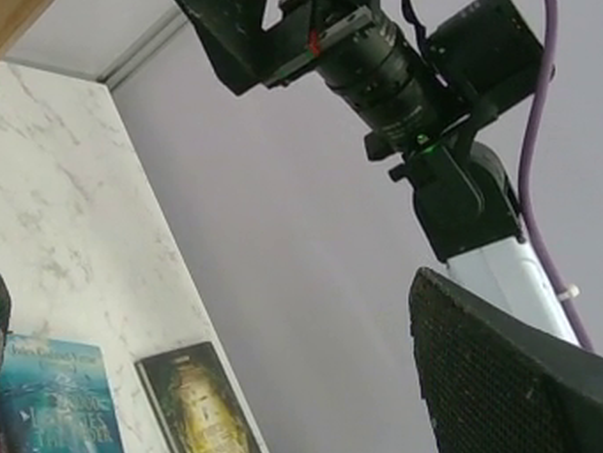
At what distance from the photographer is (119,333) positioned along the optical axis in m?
0.84

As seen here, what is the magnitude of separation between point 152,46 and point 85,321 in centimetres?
49.7

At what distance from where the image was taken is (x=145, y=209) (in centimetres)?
102.3

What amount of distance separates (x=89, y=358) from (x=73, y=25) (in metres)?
0.50

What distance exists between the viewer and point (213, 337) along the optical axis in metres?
1.00

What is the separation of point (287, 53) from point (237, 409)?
0.63 meters

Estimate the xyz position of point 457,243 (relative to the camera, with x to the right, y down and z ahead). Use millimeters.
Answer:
(101, 11, 472)

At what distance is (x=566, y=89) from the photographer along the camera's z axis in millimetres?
840

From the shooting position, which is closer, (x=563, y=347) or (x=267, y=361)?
(x=563, y=347)

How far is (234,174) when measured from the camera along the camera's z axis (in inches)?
41.09

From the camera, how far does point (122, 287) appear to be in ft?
2.93

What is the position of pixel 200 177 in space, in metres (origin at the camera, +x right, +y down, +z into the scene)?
(-0.159, -0.076, 1.070)

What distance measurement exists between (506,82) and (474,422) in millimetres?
365

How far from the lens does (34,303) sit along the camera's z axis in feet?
2.48

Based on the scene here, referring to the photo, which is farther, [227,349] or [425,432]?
[227,349]

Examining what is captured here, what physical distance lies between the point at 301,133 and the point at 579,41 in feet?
1.20

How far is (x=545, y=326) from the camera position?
1.549ft

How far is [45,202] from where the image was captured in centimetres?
85.2

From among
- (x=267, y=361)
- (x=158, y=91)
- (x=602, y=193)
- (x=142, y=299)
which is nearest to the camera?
(x=602, y=193)

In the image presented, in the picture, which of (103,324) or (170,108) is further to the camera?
(170,108)

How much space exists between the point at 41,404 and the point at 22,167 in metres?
0.34

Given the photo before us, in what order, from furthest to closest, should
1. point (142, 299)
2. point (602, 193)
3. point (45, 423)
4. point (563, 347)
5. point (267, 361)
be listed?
point (267, 361) → point (142, 299) → point (602, 193) → point (45, 423) → point (563, 347)

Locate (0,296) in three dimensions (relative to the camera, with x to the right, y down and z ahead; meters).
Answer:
(-0.063, 0.015, 0.138)
